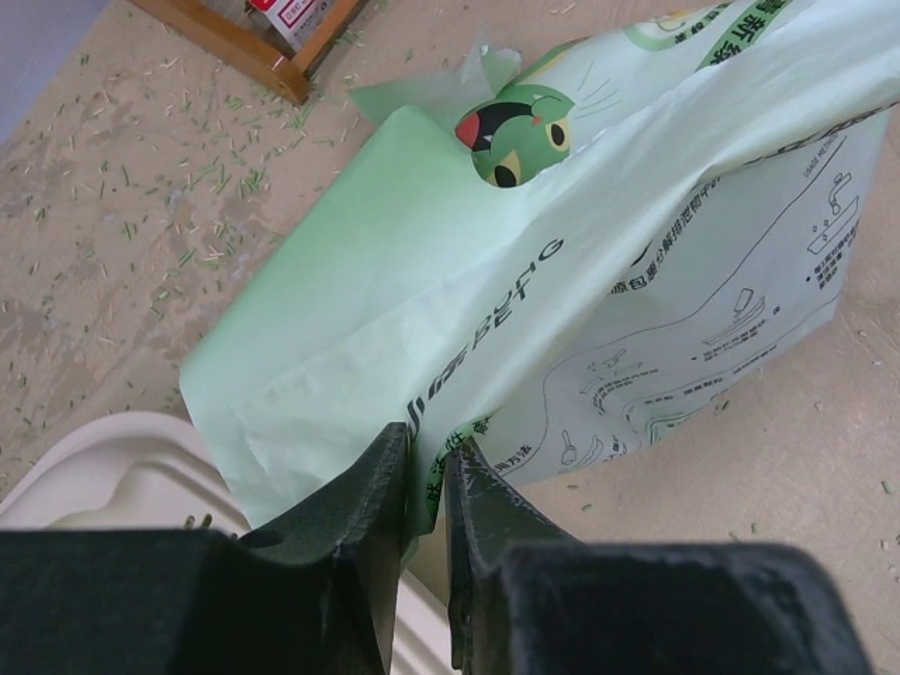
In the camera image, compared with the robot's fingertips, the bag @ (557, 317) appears higher.
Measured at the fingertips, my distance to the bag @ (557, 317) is 1.9 in.
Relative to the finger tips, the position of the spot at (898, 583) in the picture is lower.
